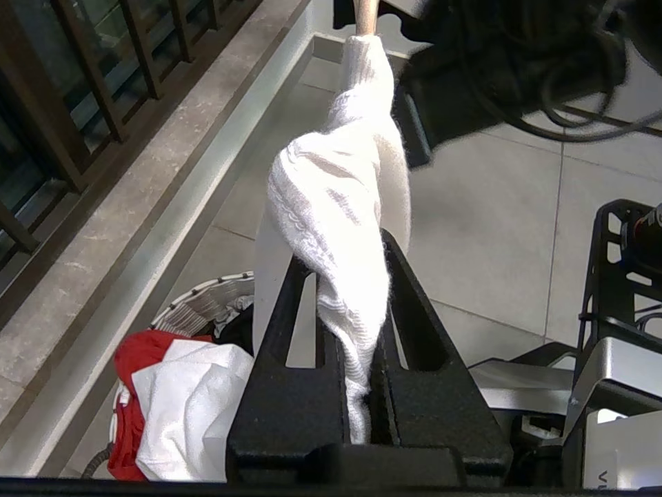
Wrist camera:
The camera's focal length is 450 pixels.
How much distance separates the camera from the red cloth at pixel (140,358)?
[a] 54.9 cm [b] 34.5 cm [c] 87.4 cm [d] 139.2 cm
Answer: [a]
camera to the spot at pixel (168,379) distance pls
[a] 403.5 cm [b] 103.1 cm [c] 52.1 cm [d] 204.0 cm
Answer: [c]
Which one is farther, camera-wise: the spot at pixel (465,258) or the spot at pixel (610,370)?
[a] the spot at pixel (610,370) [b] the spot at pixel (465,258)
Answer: [b]
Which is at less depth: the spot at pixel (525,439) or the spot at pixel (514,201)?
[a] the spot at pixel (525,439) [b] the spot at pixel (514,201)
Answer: [a]
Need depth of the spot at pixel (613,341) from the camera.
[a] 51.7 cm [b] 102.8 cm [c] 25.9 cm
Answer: [a]
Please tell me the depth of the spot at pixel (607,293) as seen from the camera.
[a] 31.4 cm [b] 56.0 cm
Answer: [b]
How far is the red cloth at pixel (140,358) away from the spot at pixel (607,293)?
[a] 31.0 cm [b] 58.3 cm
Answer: [b]
